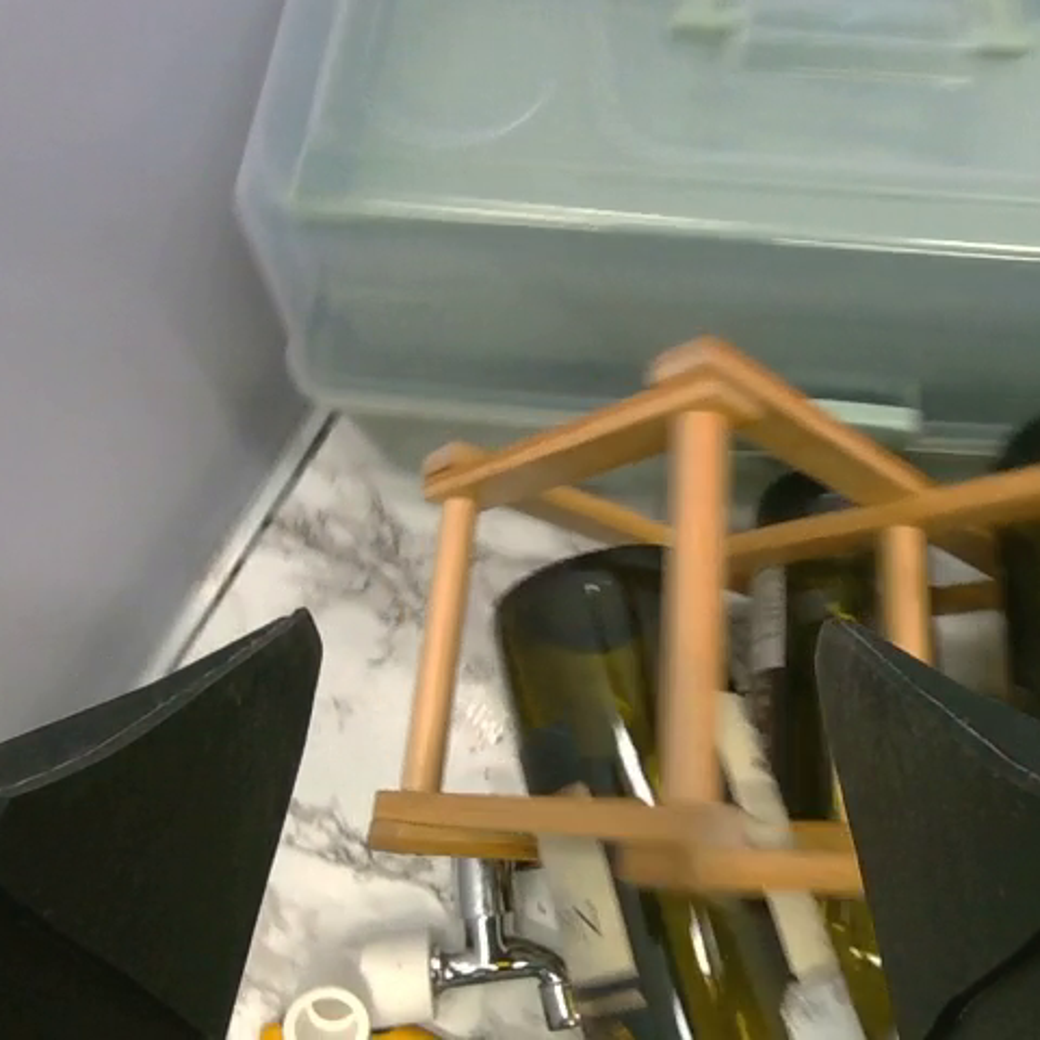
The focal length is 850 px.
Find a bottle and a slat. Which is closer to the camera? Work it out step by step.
Bottle: at (599, 739), depth ≈ 23.1 cm
Slat: at (696, 544), depth ≈ 20.6 cm
Comparison: 20.6 < 23.1
Answer: slat
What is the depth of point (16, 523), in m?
0.342
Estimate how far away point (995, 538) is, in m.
0.297
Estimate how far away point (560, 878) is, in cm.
23.0
